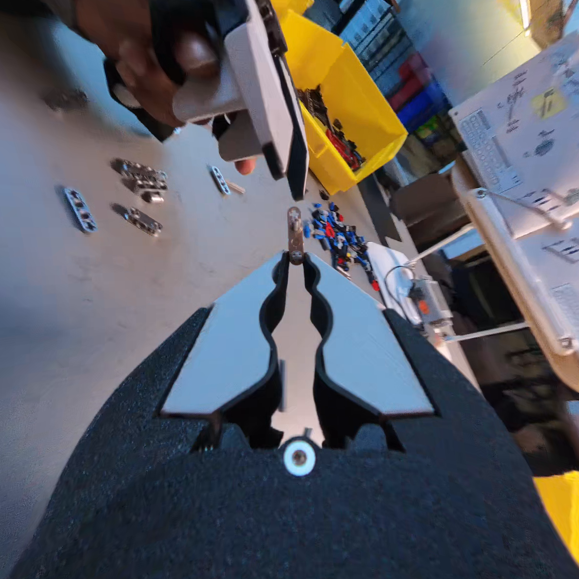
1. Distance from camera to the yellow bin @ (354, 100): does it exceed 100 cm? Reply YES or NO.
NO
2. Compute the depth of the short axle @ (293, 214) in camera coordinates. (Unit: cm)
The short axle @ (293, 214) sits about 13.6 cm away.
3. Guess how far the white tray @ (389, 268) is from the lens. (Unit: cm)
It's roughly 45.2 cm from the lens.
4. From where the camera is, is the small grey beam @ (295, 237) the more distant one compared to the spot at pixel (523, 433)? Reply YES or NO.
NO
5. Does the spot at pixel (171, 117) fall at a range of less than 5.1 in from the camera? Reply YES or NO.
NO
